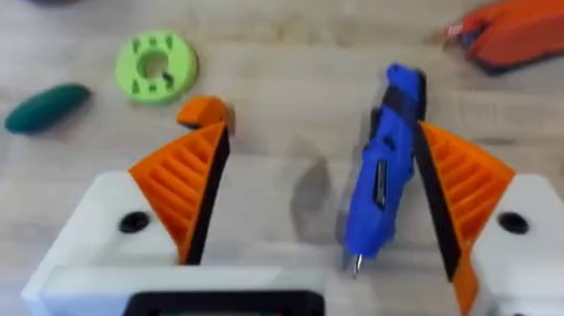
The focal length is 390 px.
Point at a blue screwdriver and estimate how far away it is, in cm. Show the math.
Location: (386, 171)
Edges: (366, 257), (409, 69)
Apparent span = sqrt((409 - 366)^2 + (257 - 69)^2) = 193 px
True span: about 19.3 cm
Distance = focal length * true span / apparent span = 390 * 19.3 / 193 = 39.0 cm
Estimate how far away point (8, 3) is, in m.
0.49
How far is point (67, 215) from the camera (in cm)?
42.8
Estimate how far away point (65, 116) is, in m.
0.45
